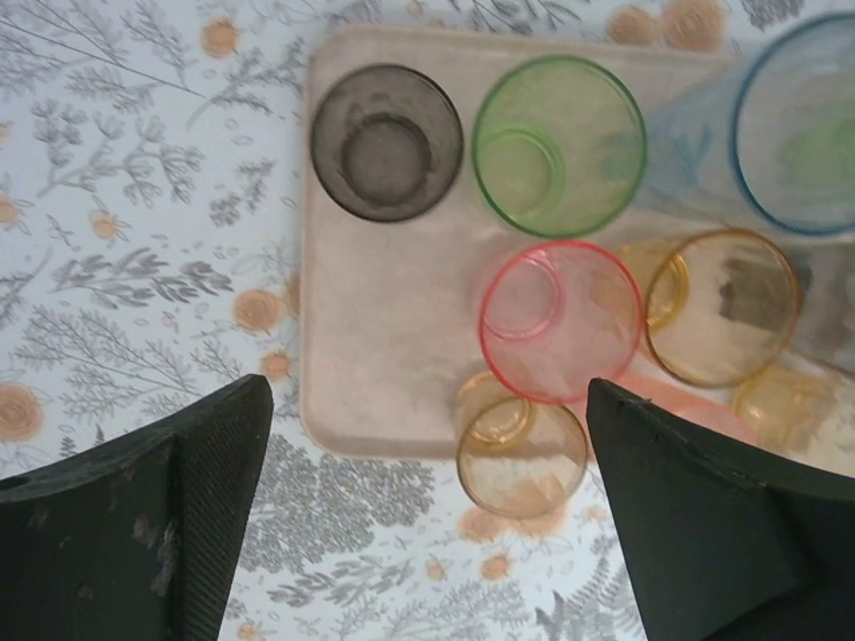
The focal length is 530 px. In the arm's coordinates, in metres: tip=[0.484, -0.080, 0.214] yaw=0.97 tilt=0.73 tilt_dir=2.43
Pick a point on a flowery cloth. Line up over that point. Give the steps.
Flowery cloth: at (134, 267)
Going straight down, the gripper lands at: (401, 307)
Gap right in the image ≈ -0.169 m
Gap up in the image ≈ 0.027 m
Image right, in the arm's axes = (cos(yaw), sin(yaw)) = (cos(0.97), sin(0.97)) = (0.565, 0.825)
Image up, in the arm's axes = (-sin(yaw), cos(yaw)) = (-0.825, 0.565)
Move = gap right * image right + gap up * image up = -0.169 * (0.565, 0.825) + 0.027 * (-0.825, 0.565) = (-0.118, -0.124) m
Goal = tip + move = (0.484, -0.080) + (-0.118, -0.124) = (0.366, -0.204) m
Length of the move = sqrt((-0.118)^2 + (-0.124)^2) = 0.171 m
Already lined up (within 0.02 m)? 0.171 >= 0.02, so no
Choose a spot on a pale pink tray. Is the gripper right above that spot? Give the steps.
Pale pink tray: at (381, 334)
Going straight down, the gripper lands at: (401, 307)
Gap right in the image ≈ -0.013 m
Gap up in the image ≈ -0.018 m
Image right, in the arm's axes = (cos(yaw), sin(yaw)) = (cos(0.97), sin(0.97)) = (0.565, 0.825)
Image up, in the arm's axes = (-sin(yaw), cos(yaw)) = (-0.825, 0.565)
Move = gap right * image right + gap up * image up = -0.013 * (0.565, 0.825) + (-0.018) * (-0.825, 0.565) = (0.008, -0.021) m
Goal = tip + move = (0.484, -0.080) + (0.008, -0.021) = (0.492, -0.101) m
Length of the move = sqrt(0.008^2 + (-0.021)^2) = 0.022 m
Lined up (within 0.02 m)? 0.022 >= 0.02, so no
